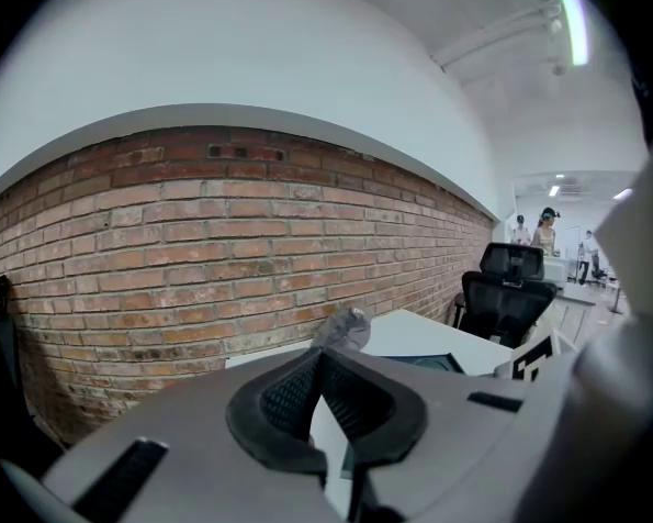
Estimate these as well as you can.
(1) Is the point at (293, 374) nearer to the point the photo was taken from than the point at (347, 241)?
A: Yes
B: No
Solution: A
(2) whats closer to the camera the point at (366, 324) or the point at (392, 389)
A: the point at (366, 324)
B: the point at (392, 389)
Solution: B
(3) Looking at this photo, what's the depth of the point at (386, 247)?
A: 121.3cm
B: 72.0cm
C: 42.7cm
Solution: B
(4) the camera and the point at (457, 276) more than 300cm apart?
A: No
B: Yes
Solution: A
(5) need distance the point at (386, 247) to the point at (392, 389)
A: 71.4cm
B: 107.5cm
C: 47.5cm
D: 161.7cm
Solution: A
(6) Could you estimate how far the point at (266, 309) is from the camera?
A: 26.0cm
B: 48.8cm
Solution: B
